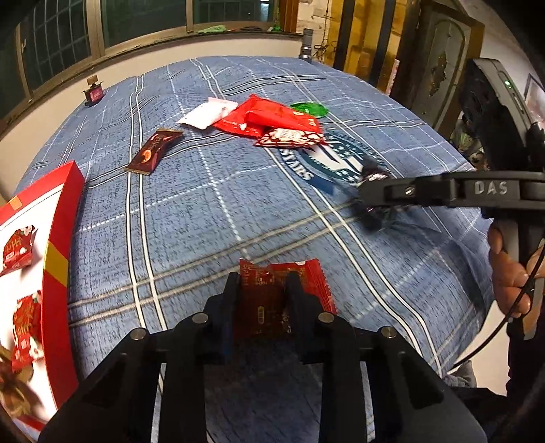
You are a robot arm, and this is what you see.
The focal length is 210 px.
### Estimate the distance from the camera to the surface at (294,182). Measure in inches.
7.6 inches

### Estimate the distance from the camera to the surface at (366,127). Measure in inches.
11.1 inches

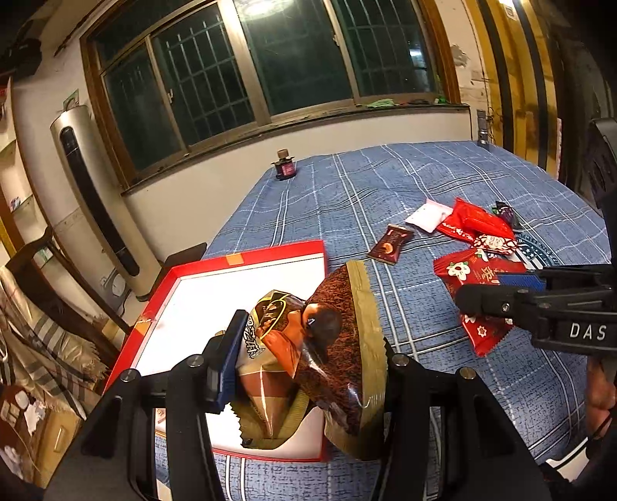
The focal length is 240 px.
### Estimate the distance from the camera to the surface at (207,334). Measure in inches.
10.3 inches

### Estimate the distance from the camera to the surface at (220,150). Measure in inches.
56.5 inches

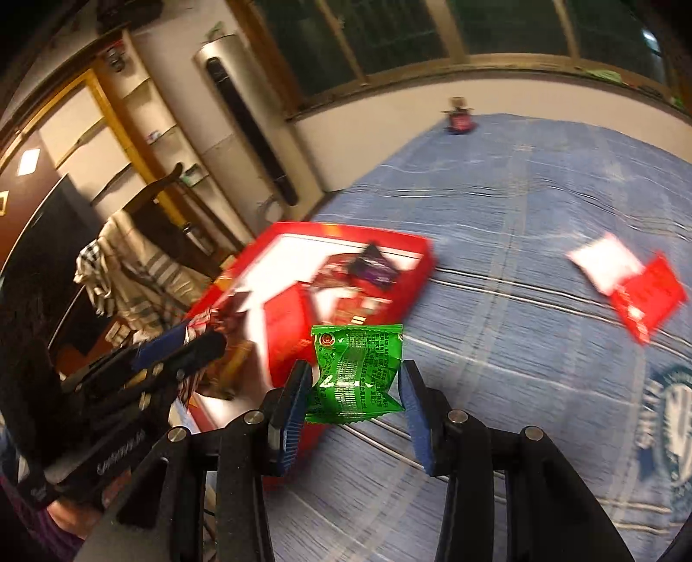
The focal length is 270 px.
### Estimate the distance from the camera to the surface at (394,145). Measure in inches.
57.3 inches

### Estimate the distance from the camera to the surface at (382,386). Measure in inches.
4.0 inches

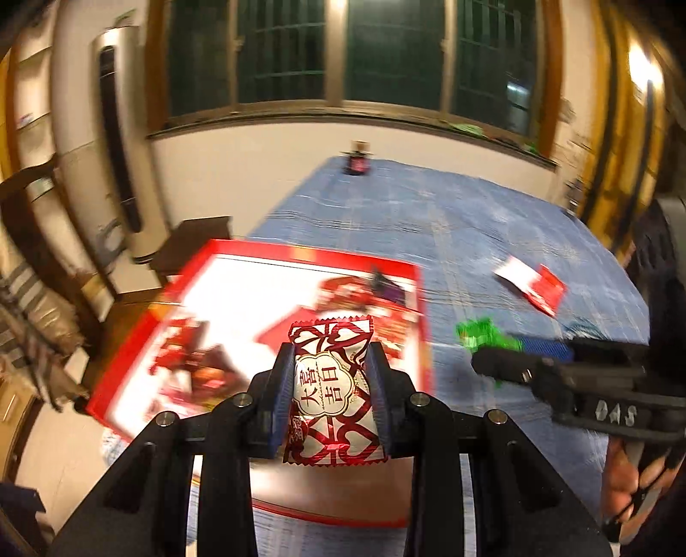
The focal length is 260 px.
### Estimate the distance from the camera to the surface at (155,223). Measure in inches.
62.2 inches

### Estimate the distance from the camera to the surface at (268,414). Measure in inches.
2.9 inches

